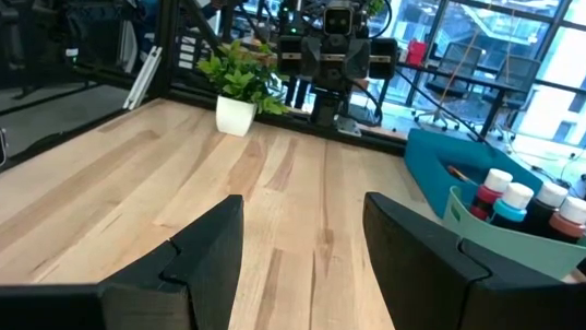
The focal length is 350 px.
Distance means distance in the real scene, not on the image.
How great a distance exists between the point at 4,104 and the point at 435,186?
3.33 m

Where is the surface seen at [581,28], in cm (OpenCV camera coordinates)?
(338.0, -159.7, 423.8)

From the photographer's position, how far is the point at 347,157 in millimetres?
690

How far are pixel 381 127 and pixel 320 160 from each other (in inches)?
11.55

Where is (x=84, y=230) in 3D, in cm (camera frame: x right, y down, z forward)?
(-20.3, 6.3, 33.7)

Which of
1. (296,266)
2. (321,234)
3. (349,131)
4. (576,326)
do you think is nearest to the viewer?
(576,326)

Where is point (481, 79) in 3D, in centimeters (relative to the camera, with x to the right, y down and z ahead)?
(239.8, -109.3, 457.5)

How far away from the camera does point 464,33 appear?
4437mm

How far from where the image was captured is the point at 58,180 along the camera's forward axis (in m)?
0.40

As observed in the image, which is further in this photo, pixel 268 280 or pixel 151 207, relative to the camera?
pixel 151 207

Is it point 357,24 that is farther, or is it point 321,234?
point 357,24

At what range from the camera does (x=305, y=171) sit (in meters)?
0.59

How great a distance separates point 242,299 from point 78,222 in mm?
184

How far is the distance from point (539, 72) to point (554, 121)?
679 mm

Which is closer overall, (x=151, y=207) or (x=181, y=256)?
(x=181, y=256)

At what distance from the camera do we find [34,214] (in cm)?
33.9

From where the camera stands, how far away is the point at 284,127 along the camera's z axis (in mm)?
762

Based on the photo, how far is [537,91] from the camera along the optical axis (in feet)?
14.86

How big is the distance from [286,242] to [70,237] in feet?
0.71

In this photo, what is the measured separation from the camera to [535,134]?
4704mm

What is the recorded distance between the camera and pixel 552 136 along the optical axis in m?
4.68

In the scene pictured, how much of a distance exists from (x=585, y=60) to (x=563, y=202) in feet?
17.02

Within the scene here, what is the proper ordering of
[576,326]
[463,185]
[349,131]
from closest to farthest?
[576,326] → [463,185] → [349,131]
